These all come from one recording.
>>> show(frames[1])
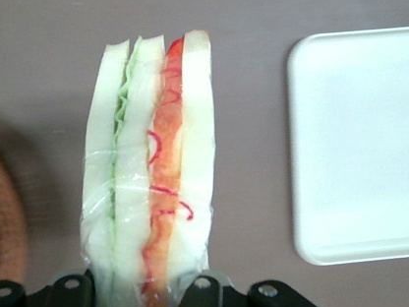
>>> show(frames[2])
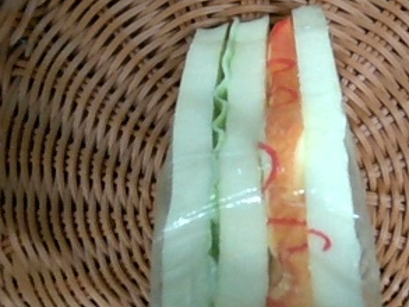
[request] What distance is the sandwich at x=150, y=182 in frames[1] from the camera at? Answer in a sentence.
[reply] The distance between the camera and the sandwich at x=150, y=182 in frames[1] comes out to 130 millimeters.
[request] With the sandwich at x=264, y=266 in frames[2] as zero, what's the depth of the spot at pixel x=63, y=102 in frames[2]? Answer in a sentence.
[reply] Taking the sandwich at x=264, y=266 in frames[2] as the reference, the spot at pixel x=63, y=102 in frames[2] is farther away by 87 millimeters.
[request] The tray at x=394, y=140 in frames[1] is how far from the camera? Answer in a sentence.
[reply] The range from the camera to the tray at x=394, y=140 in frames[1] is 453 millimeters.
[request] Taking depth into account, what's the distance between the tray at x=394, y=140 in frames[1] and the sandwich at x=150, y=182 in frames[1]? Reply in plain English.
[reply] Straight-line distance, the tray at x=394, y=140 in frames[1] to the sandwich at x=150, y=182 in frames[1]: 401 millimeters.
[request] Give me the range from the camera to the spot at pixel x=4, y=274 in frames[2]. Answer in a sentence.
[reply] The estimated depth of the spot at pixel x=4, y=274 in frames[2] from the camera is 231 millimeters.
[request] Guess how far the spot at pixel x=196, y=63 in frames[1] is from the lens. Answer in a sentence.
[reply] Seen from the camera, the spot at pixel x=196, y=63 in frames[1] lies at a depth of 156 millimeters.
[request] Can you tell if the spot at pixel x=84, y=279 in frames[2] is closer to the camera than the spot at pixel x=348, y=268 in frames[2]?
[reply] no
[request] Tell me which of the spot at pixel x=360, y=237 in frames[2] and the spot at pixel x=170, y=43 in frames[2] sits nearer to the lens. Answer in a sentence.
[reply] When the spot at pixel x=360, y=237 in frames[2] and the spot at pixel x=170, y=43 in frames[2] are compared by distance to the camera, the closer is the spot at pixel x=360, y=237 in frames[2].
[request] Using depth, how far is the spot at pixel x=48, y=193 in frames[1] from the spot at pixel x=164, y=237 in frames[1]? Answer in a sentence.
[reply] The actual distance between the spot at pixel x=48, y=193 in frames[1] and the spot at pixel x=164, y=237 in frames[1] is close to 349 millimeters.
